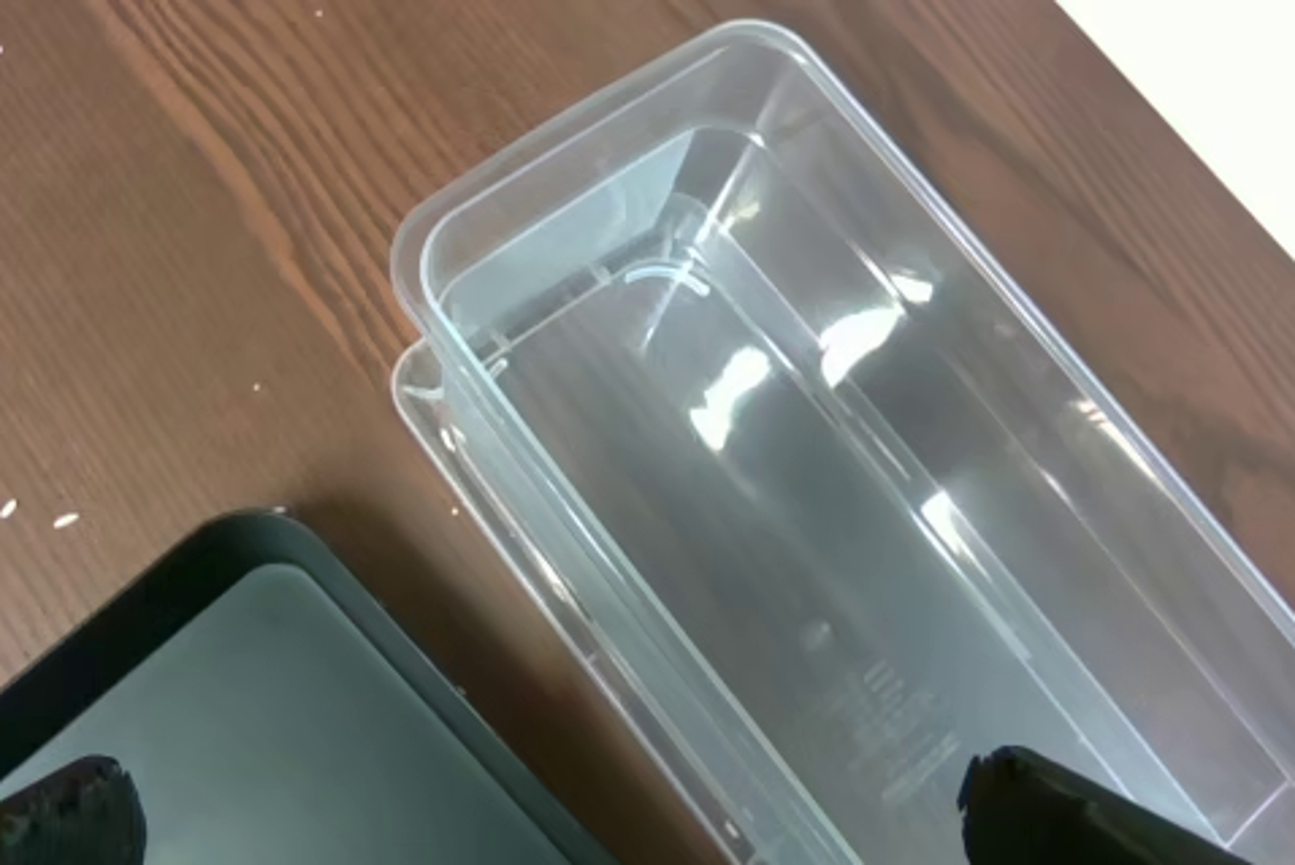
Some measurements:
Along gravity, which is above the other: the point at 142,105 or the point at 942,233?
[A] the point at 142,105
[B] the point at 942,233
[B]
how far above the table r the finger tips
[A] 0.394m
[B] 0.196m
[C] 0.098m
[B]
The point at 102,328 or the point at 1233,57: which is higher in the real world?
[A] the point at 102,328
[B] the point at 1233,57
[B]
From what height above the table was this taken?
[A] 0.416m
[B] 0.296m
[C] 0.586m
[B]
